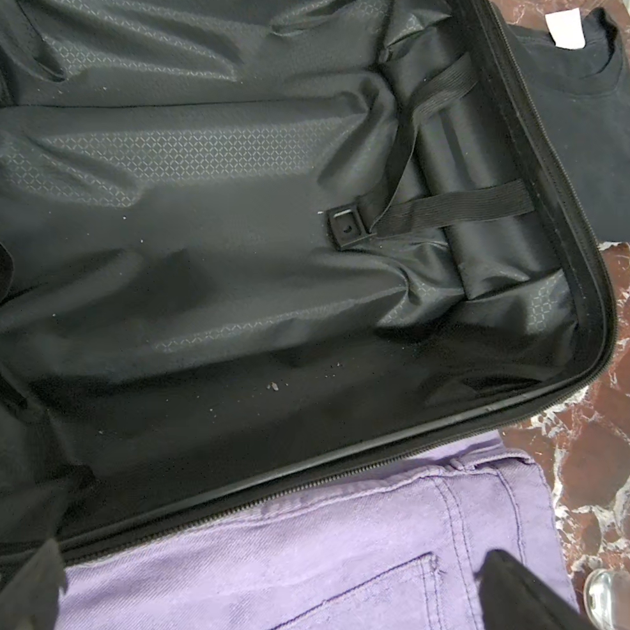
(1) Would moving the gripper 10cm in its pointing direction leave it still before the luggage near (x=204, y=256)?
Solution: yes
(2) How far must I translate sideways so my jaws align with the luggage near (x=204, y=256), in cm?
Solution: left: 4.0cm
